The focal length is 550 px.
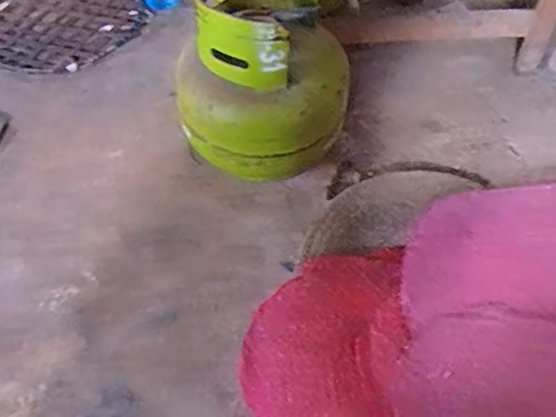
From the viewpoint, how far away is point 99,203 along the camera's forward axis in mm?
831

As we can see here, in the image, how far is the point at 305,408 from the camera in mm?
663

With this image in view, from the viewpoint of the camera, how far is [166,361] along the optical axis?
0.697 metres

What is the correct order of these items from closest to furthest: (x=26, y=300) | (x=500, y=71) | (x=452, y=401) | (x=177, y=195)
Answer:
(x=452, y=401) < (x=26, y=300) < (x=177, y=195) < (x=500, y=71)

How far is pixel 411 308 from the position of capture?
74.0 cm

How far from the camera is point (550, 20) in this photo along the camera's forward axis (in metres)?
0.963

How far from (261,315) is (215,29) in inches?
14.78

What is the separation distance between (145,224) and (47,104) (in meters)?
0.352

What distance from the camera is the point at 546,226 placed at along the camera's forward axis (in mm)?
803

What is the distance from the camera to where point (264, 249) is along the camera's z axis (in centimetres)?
81.2

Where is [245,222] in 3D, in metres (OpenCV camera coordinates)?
(-0.051, 0.020, 0.841)

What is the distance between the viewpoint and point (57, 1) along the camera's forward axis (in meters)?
1.186

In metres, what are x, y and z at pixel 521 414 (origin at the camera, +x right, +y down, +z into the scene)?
(0.277, 0.236, 0.656)

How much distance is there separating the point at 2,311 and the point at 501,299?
26.23 inches

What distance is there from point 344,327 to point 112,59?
701 mm

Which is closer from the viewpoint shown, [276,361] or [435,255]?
[276,361]

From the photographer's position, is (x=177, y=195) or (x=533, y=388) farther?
(x=177, y=195)

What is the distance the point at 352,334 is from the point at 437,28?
574 mm

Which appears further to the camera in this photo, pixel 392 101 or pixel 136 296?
pixel 392 101

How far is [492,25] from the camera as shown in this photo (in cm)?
99.1

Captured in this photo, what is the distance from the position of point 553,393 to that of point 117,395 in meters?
0.517

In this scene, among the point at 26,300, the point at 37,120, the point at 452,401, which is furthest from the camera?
the point at 37,120

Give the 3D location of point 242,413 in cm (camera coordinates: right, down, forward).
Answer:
(-4.4, 24.6, 66.7)
